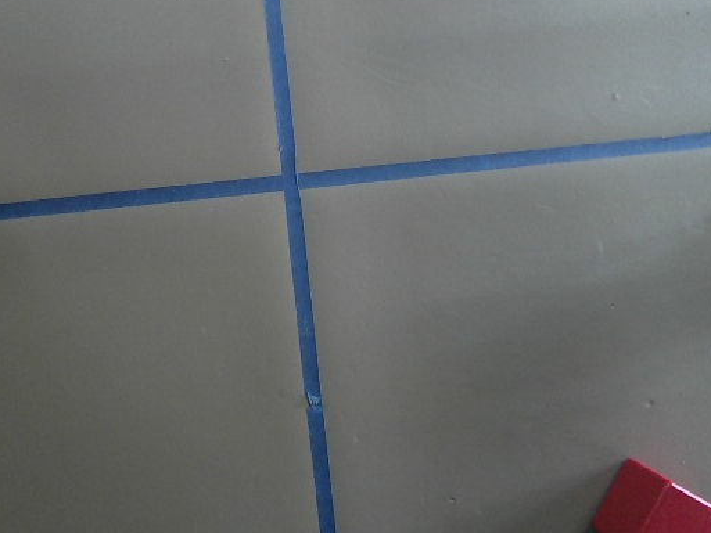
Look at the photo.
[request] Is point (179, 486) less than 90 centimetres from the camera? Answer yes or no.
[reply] yes
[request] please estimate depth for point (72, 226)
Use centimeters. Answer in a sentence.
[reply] From the viewpoint of this photo, point (72, 226) is 38 centimetres away.
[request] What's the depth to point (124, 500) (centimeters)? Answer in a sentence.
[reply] From the viewpoint of this photo, point (124, 500) is 38 centimetres away.
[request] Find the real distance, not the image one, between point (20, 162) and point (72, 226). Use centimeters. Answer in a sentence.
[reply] Measured point to point, point (20, 162) and point (72, 226) are 5 centimetres apart.
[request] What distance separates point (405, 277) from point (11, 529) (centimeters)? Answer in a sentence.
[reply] Taking depth into account, point (405, 277) and point (11, 529) are 28 centimetres apart.
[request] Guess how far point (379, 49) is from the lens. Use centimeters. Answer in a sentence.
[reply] Point (379, 49) sits 39 centimetres from the camera.
